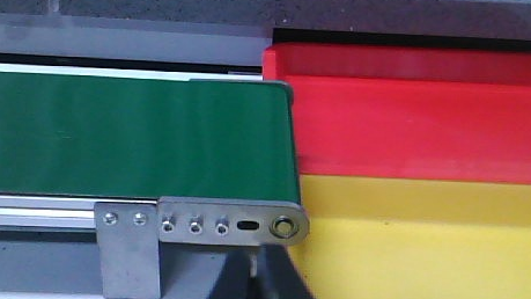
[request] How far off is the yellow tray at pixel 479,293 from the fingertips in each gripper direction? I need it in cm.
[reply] 13.1 cm to the right, 13.8 cm down, 19.2 cm forward
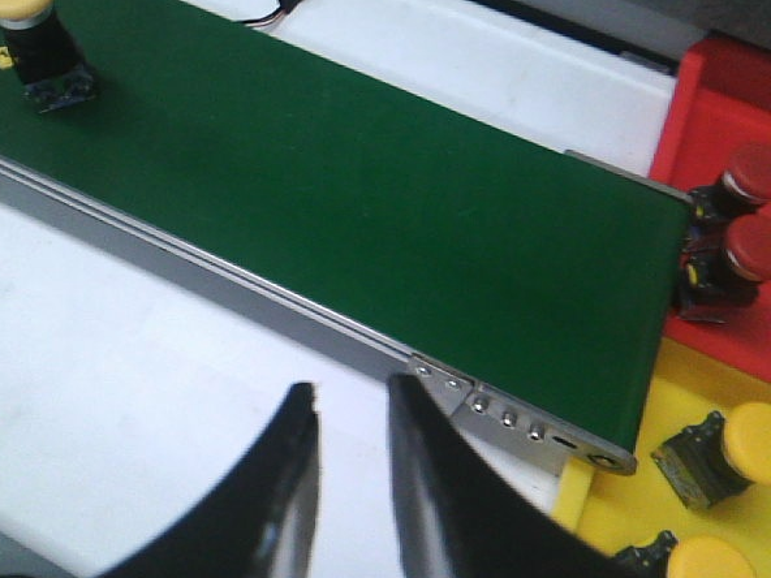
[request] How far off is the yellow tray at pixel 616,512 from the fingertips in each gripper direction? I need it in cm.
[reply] 13.8 cm to the right, 17.9 cm down, 17.8 cm forward
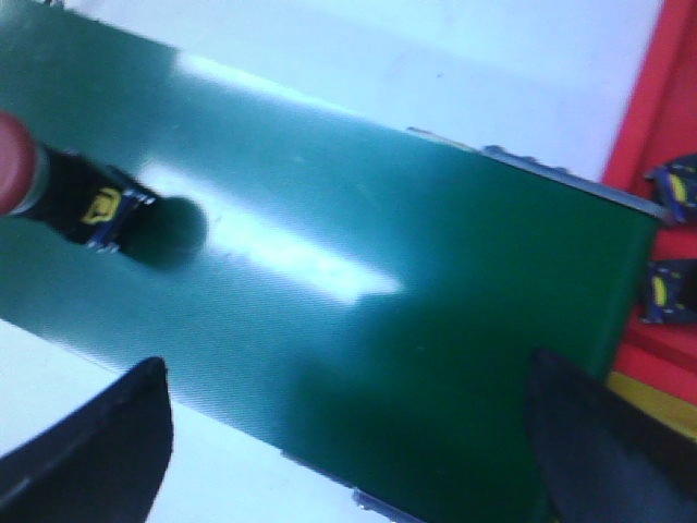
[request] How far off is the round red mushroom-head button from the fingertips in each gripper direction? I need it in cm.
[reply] 10.8 cm to the left, 4.0 cm up, 7.5 cm forward
